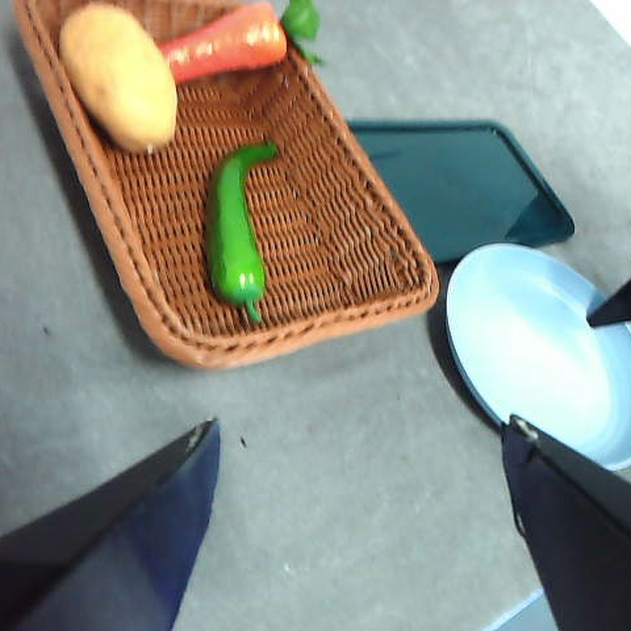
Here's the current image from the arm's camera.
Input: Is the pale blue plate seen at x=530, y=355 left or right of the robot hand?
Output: right
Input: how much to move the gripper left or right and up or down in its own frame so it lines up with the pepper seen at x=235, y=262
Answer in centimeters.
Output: 7.5 cm left / 2.2 cm down
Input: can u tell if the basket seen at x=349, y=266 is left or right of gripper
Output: left
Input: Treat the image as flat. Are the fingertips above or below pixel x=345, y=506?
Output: above
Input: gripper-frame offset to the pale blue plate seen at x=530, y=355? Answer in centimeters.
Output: 13.6 cm right / 12.8 cm down / 32.9 cm forward
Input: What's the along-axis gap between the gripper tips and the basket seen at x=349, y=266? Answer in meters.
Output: roughly 0.294 m
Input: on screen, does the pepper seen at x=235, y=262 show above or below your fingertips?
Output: above
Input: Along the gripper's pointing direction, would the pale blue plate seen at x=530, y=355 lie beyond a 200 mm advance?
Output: yes
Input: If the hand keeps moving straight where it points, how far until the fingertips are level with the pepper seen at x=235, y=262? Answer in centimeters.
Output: roughly 22.7 cm
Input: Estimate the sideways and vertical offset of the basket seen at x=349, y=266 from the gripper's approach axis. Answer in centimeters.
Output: 1.0 cm left / 4.3 cm down
